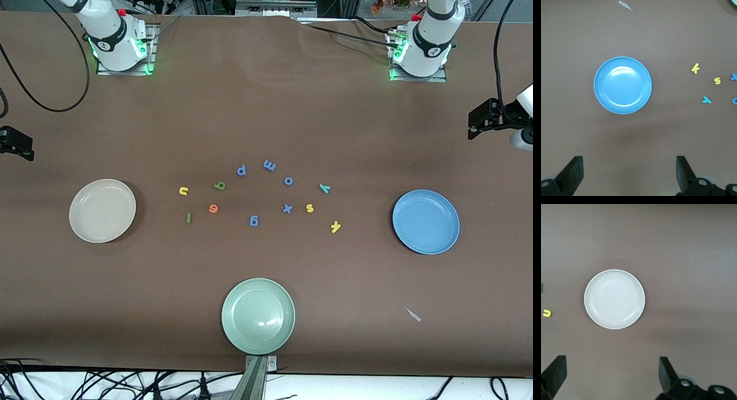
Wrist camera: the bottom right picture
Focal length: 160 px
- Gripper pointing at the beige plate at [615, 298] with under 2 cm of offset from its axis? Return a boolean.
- False
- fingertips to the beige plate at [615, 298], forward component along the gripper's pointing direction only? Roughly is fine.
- 38 cm along the approach axis.
